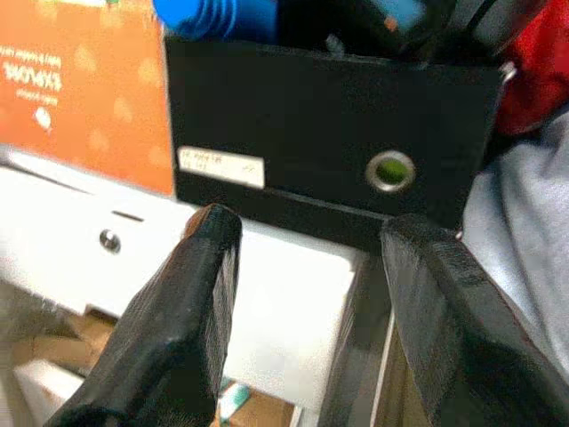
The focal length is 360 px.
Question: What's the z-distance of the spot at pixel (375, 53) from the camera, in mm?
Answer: 185 millimetres

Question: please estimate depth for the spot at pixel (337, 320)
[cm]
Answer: 26.5 centimetres

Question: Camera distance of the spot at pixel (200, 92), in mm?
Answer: 225 millimetres

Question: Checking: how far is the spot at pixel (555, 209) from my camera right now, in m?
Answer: 0.236 metres

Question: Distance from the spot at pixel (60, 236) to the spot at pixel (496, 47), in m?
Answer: 0.363 metres

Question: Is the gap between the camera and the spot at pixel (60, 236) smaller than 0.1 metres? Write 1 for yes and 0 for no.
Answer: 0

